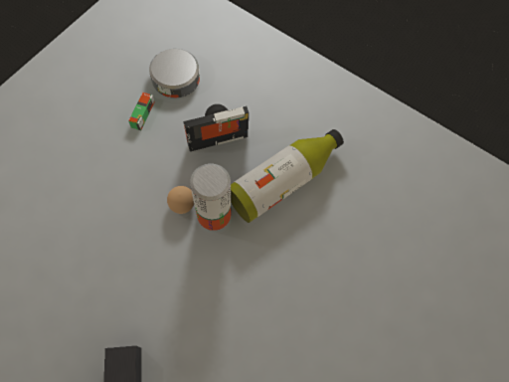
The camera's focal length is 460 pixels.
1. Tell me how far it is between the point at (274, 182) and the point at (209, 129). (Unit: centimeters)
14 centimeters.
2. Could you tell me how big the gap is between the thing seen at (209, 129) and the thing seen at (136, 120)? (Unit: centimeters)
8 centimeters.
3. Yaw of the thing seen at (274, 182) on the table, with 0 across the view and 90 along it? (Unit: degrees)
37°.
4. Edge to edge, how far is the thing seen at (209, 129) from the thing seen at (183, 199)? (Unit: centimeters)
7 centimeters.
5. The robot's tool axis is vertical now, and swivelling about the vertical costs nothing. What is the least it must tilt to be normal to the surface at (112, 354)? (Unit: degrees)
0°.
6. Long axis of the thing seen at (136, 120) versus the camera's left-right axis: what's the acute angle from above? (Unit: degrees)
73°.
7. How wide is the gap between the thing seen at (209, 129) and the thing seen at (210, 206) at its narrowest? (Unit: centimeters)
9 centimeters.
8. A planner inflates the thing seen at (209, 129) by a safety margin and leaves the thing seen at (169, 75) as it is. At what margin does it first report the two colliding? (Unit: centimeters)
9 centimeters.
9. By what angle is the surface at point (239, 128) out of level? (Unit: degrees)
90°.
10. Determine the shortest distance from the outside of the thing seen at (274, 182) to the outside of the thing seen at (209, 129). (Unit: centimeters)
7 centimeters.
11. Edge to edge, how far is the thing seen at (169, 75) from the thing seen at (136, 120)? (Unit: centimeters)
2 centimeters.
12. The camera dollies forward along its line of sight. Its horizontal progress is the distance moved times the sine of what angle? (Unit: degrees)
23°.
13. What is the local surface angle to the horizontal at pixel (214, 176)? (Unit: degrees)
0°.
